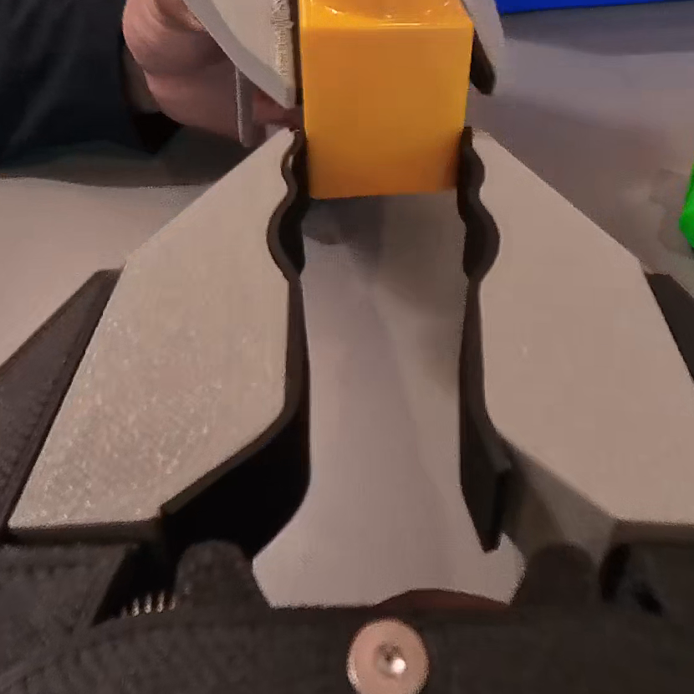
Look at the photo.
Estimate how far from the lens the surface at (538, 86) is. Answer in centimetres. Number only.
29.8
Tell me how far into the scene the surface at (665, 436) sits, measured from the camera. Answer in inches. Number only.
2.9
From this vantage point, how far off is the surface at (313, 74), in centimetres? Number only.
11.4
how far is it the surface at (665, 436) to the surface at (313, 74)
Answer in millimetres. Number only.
82
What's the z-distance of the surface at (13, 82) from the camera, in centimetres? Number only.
29.7
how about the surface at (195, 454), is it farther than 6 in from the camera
no
